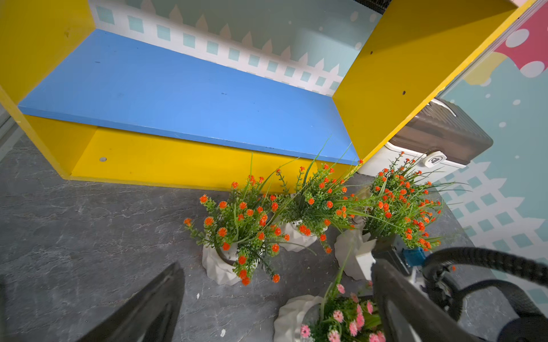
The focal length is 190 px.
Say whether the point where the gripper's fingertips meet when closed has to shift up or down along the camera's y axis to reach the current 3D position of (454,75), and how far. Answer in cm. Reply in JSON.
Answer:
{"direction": "up", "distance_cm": 16.2}

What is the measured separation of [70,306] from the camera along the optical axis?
0.774ft

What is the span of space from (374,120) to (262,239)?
290 millimetres

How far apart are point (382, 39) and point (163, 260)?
1.715 feet

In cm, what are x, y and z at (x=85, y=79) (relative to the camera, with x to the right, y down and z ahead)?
(-26.0, -10.9, 25.9)

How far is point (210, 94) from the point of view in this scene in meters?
0.33

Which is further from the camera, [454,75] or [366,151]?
[366,151]

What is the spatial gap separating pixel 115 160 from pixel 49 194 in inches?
3.61

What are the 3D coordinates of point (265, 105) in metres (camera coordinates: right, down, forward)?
(-0.021, -0.109, 0.372)

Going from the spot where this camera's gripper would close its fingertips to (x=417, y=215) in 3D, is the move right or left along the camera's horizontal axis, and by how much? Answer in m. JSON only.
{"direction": "right", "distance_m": 0.232}

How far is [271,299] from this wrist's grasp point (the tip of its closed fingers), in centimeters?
27.0

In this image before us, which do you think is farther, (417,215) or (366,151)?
(366,151)

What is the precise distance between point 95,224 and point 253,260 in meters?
0.26

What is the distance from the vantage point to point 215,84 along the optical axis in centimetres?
35.4

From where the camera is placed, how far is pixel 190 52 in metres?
0.54

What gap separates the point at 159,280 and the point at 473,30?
1.252 ft

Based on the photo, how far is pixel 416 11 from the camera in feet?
0.99

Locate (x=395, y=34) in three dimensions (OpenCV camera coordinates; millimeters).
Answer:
(208, -215, 335)

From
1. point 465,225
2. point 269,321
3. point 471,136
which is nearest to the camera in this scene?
point 269,321

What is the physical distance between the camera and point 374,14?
54.2cm

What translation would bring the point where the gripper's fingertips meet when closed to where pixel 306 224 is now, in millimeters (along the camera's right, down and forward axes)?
(39, 21, 155)

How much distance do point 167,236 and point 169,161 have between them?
0.449ft

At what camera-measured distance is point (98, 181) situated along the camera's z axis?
32.2 centimetres

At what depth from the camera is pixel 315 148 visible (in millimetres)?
352

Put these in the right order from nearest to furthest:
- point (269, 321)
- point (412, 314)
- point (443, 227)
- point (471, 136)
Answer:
point (412, 314)
point (269, 321)
point (471, 136)
point (443, 227)

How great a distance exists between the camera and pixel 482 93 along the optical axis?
0.65 meters

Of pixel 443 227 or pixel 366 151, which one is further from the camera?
pixel 443 227
